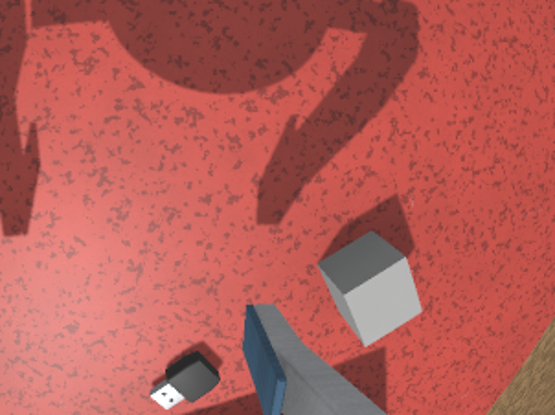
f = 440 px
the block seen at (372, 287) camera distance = 16.2 cm
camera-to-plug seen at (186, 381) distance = 17.4 cm
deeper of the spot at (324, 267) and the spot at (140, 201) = the spot at (324, 267)
